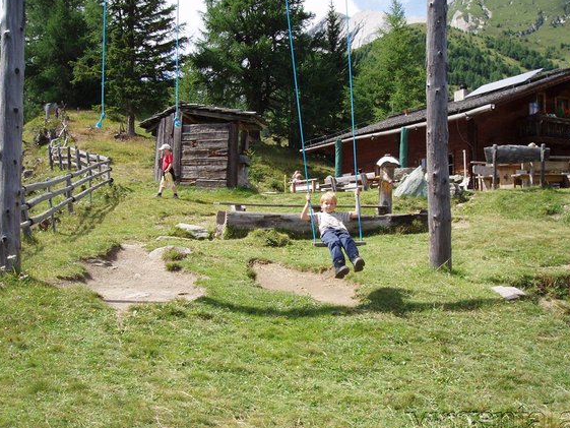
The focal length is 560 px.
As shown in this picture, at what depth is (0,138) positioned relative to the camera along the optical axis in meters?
7.86

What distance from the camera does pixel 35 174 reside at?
2704 cm

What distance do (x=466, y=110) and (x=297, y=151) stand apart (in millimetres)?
19618

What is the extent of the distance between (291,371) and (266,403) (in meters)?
0.77

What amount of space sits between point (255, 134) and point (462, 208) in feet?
97.2

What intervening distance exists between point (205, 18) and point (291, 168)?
15.8m

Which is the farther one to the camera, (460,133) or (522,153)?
(460,133)

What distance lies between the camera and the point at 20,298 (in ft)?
22.5

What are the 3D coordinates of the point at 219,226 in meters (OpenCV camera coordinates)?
(-1.53, 0.29, 13.18)

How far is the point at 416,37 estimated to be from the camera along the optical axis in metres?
47.6

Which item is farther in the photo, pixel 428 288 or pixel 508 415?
pixel 428 288

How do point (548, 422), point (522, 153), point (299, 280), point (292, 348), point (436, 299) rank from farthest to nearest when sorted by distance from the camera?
point (522, 153) > point (299, 280) > point (436, 299) > point (292, 348) > point (548, 422)

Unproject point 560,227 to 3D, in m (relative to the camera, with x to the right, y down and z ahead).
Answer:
(6.53, 0.31, 13.28)

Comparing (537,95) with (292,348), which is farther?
(537,95)

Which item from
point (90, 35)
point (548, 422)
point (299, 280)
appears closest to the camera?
point (548, 422)

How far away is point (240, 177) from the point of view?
899 inches

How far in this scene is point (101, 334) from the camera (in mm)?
6174

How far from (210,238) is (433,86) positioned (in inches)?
242

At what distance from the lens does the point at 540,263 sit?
1012cm

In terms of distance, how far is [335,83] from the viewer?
1766 inches

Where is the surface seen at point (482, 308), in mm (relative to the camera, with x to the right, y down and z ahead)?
(2758, 1322, 7827)

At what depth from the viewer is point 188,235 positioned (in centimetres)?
1297

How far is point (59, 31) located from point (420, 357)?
171ft
